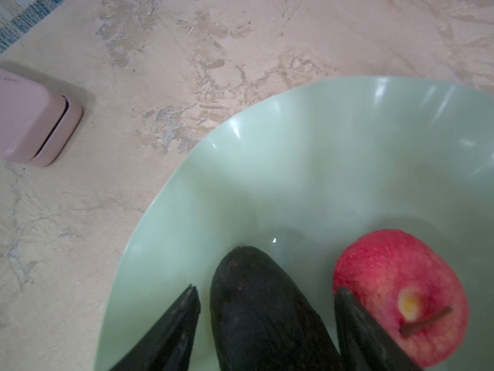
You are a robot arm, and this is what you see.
Which side edge of the frame is the mint-green fruit bowl at (353, 156) farthest from: right or left?
Left

Would the centre of the photo get closer to the mint-green fruit bowl at (353, 156) if the mint-green fruit bowl at (353, 156) were nudged slightly rightward?
No

